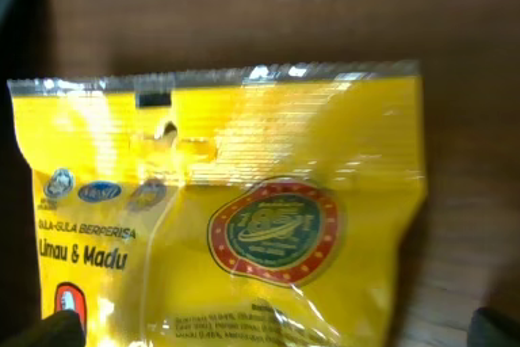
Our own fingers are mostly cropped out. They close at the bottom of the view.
I'd like the distance from the camera to the yellow snack packet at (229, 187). -> roughly 4.0 inches
To center the yellow snack packet on the gripper's axis, what sideways and vertical motion is required? -> left 0.4 inches and up 1.1 inches
